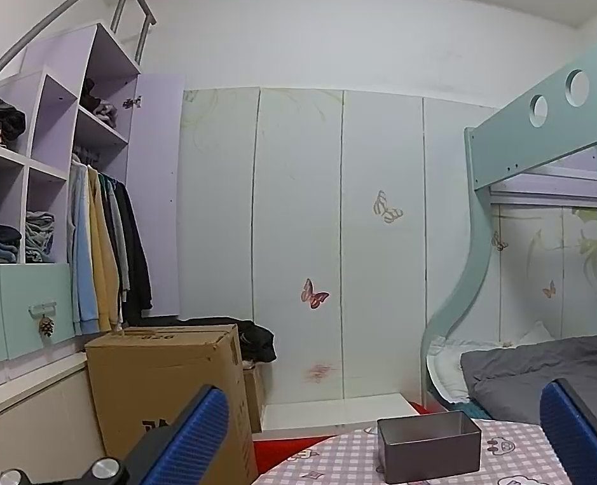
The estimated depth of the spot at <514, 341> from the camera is one hundred seventy centimetres.
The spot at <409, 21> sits one hundred eighty-four centimetres from the camera.
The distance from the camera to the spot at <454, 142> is one hundred seventy-seven centimetres.
